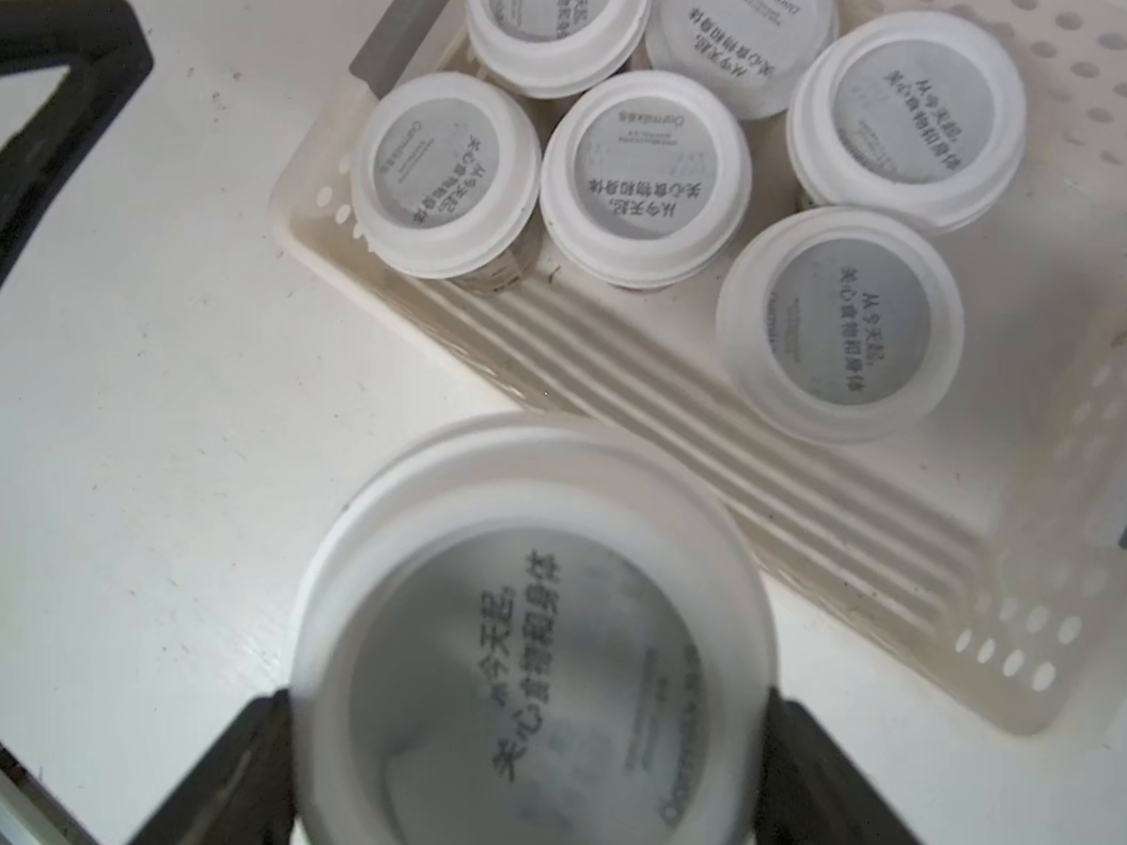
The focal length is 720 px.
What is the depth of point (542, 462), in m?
0.096
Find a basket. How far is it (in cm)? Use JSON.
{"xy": [999, 538], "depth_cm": 26.6}
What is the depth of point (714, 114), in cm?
24.0
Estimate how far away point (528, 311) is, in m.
0.323
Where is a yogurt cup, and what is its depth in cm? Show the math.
Location: (842, 325)
Edges: (726, 358), (957, 292)
Size in the image = √((957 - 726)² + (358 - 292)²) = 240 px
Physical size ≈ 7.0 cm
Depth = focal length × physical size / size in the image = 720 × 7.0 / 240 = 21.0 cm
